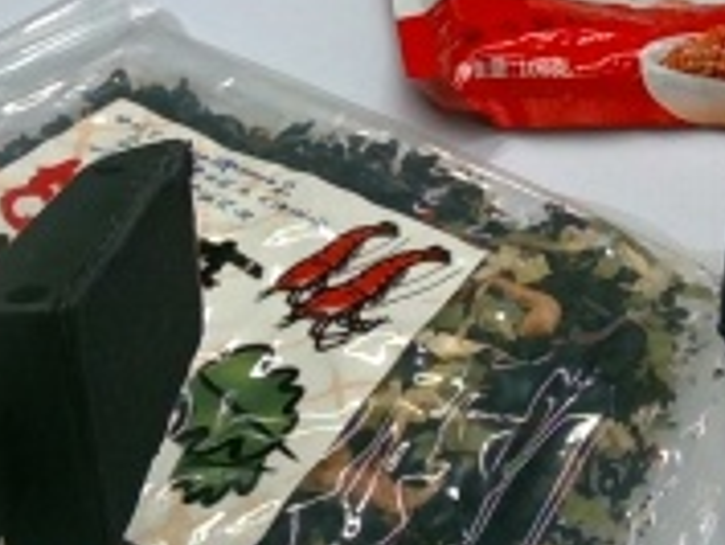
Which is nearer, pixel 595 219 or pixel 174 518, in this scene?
pixel 174 518

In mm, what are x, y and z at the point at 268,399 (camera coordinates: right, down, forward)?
(-19, 26, 183)

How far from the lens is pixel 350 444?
0.18 metres

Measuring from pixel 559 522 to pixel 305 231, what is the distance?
91 mm

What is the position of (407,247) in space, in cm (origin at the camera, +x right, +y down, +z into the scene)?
(1.1, -0.6, 21.5)

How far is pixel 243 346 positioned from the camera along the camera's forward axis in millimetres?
193

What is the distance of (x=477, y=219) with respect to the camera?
227 mm

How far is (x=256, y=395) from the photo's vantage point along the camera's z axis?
0.605 feet

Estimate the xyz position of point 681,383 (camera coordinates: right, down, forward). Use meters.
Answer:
(0.072, 0.025, 0.197)

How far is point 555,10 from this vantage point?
11.21 inches

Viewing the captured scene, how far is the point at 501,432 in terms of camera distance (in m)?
0.18

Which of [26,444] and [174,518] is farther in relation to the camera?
[174,518]

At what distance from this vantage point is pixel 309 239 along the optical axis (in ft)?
0.71

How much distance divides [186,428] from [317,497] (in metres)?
0.03

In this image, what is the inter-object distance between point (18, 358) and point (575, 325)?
147 millimetres

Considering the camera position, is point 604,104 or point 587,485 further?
point 604,104

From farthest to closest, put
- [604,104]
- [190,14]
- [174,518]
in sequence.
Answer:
[190,14]
[604,104]
[174,518]

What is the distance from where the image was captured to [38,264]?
0.08 meters

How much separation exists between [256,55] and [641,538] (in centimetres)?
20.3

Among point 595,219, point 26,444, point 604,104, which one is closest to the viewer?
point 26,444

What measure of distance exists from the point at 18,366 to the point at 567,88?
226mm

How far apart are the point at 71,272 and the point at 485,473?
0.12 m

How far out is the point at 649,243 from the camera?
228 mm
